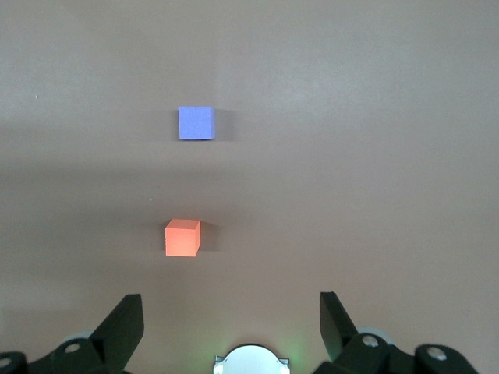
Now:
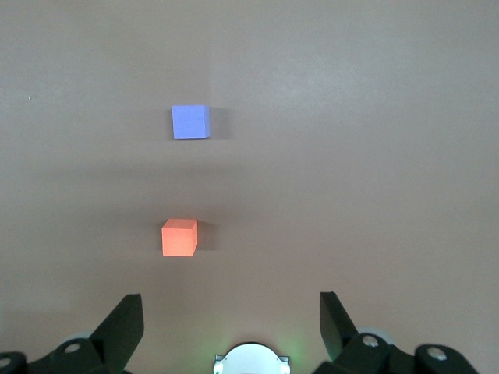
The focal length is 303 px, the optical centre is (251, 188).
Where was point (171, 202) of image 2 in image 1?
[174, 202]
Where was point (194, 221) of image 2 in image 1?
[197, 222]
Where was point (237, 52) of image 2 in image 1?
[243, 55]
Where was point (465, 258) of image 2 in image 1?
[465, 262]
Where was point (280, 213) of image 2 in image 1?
[283, 214]
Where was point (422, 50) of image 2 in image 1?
[425, 56]
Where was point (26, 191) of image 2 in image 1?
[30, 189]
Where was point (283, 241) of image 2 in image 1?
[285, 243]
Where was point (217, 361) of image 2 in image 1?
[217, 362]
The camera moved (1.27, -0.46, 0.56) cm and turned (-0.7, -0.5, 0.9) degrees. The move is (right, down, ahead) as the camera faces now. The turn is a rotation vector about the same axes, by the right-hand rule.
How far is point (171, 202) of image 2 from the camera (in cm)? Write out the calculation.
Match in image 1: (174, 202)
Lens distortion: small
Corrected for the turn = (174, 202) rotated by (0.7, 0.5, -0.9) degrees = (177, 199)
Parallax in x = 177 - 171 = 6 px, too small to triangulate
Depth: about 65.5 cm
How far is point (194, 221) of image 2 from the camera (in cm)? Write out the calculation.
Match in image 1: (197, 222)
Lens distortion: small
Corrected for the turn = (197, 222) rotated by (0.7, 0.5, -0.9) degrees = (200, 219)
Parallax in x = 200 - 194 = 6 px, too small to triangulate
Depth: about 65.3 cm
